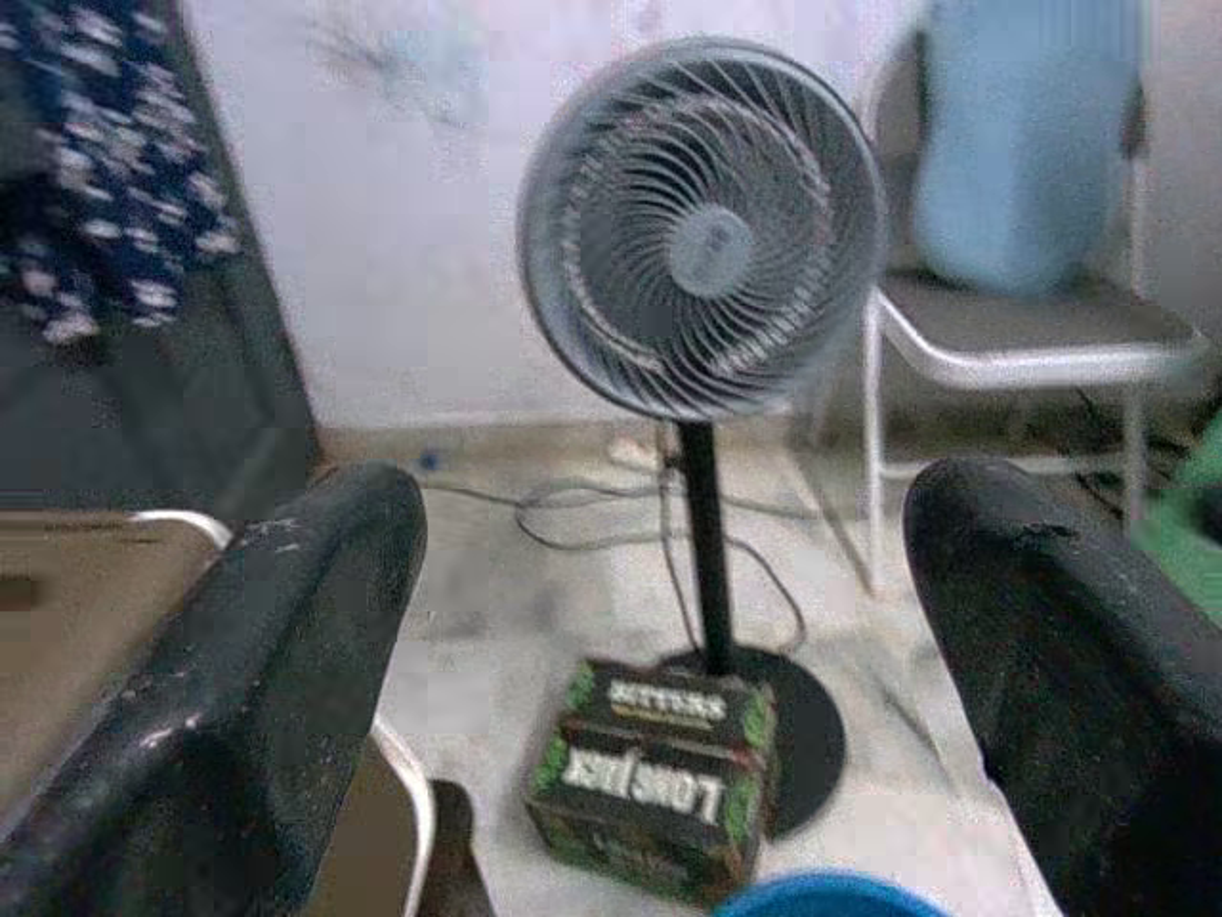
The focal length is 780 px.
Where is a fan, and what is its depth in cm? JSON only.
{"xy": [701, 214], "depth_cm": 53.4}
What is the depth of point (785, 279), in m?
0.573
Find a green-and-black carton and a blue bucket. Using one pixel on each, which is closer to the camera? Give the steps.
Green-and-black carton: at (652, 782), depth ~ 78.7 cm
Blue bucket: at (846, 889), depth ~ 62.1 cm
Compare the depths: 62.1 < 78.7
Closer to the camera: blue bucket
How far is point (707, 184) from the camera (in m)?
0.539
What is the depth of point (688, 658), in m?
1.046
